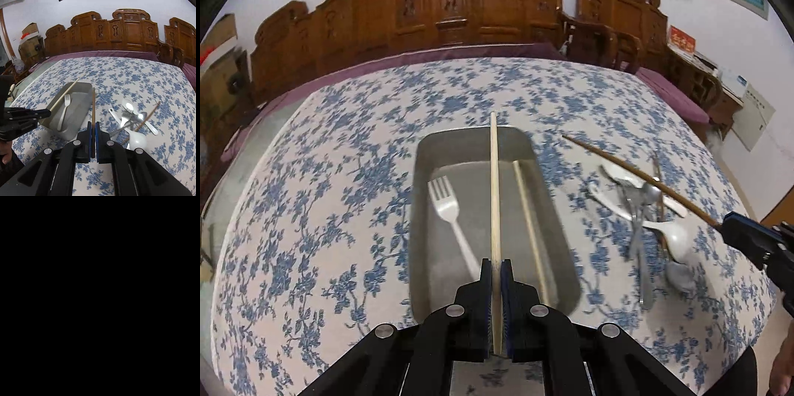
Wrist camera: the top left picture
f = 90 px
Query: Give me the range from the camera to the tray at pixel (84, 105). Give it in mm. Answer in JSON.
Result: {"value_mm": 286}
Query: Between the point at (24, 104) and the point at (20, 138), which is nearer the lens? Answer in JSON.
Result: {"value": "point at (20, 138)"}
Query: the depth at the point at (158, 152) in mm? Answer in JSON.
Result: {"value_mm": 174}
Query: distance camera the point at (100, 35)
Give it in mm. Answer in JSON.
Result: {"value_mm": 1148}
Query: How far is the tray at pixel (84, 105) to the point at (43, 62) in mm? Answer in JSON.
Result: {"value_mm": 1694}
Query: the point at (44, 56) or the point at (43, 62) nearer to camera
Answer in JSON.
Result: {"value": "point at (43, 62)"}
Query: How much distance lies between the point at (100, 35) and the point at (20, 138), point to point in mm? Answer in JSON.
Result: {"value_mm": 1447}
Query: How far away from the viewer does the point at (165, 66) sit in mm? Answer in JSON.
Result: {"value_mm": 491}
